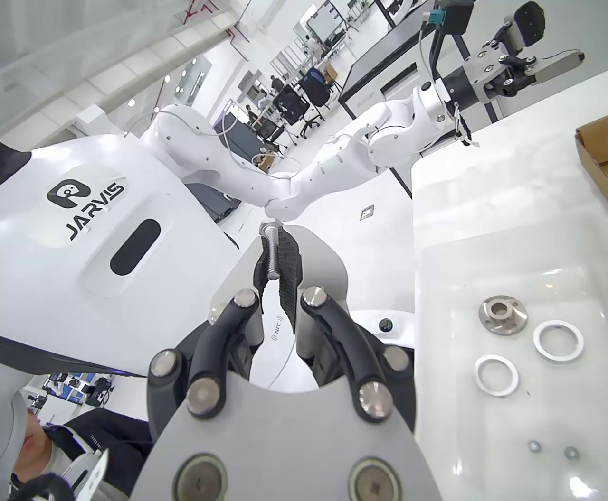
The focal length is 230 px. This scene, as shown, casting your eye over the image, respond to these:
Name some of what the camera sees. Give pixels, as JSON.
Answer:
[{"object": "threaded steel bolt", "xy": [270, 254]}]

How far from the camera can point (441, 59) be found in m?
0.586

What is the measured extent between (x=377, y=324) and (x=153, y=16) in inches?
267.47

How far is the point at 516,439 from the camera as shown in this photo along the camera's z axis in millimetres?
218

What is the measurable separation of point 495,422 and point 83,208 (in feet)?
1.649

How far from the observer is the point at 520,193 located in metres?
0.372

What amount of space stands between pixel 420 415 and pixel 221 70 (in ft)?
24.881

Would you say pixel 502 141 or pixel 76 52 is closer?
pixel 502 141

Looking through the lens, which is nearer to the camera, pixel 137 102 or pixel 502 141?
pixel 502 141

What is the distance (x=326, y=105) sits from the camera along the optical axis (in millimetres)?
3294

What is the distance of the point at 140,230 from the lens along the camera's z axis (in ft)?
0.807

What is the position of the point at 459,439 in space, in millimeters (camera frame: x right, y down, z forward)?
(206, 244, 256)

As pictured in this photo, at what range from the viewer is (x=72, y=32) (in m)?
3.207

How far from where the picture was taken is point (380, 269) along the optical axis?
1395mm

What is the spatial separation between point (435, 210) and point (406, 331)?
0.408m

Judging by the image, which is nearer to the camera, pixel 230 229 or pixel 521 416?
pixel 521 416

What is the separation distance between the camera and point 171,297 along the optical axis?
26.7cm

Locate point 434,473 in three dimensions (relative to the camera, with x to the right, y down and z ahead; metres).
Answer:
(0.174, 0.285, 0.252)
